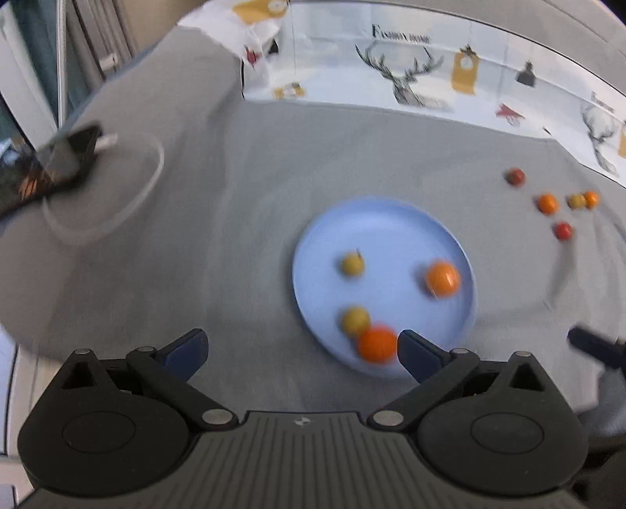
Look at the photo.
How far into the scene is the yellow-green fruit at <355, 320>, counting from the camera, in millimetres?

Its depth is about 261 millimetres.

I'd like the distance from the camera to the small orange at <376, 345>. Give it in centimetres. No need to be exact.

Looks like 24 centimetres.

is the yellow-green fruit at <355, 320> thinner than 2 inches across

Yes.

